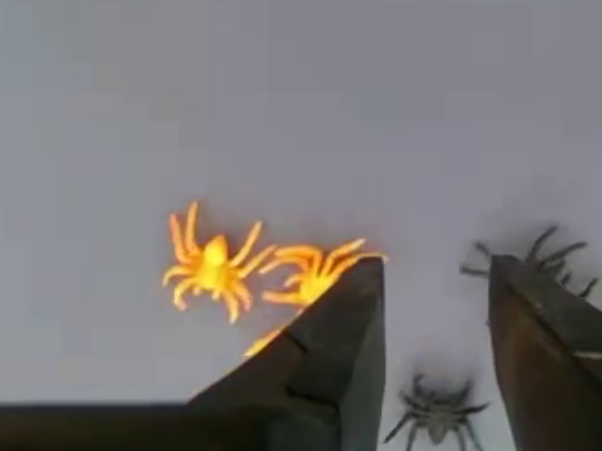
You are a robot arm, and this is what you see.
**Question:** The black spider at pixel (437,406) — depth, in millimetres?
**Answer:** Maybe 178 mm.

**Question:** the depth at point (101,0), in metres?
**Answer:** Close to 0.150 m.

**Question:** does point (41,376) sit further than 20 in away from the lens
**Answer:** no

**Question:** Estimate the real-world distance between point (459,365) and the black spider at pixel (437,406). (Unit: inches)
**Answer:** The distance is about 0.6 in.

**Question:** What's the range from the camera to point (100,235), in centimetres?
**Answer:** Close to 17.9 cm.

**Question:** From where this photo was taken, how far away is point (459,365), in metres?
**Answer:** It's about 0.172 m away.

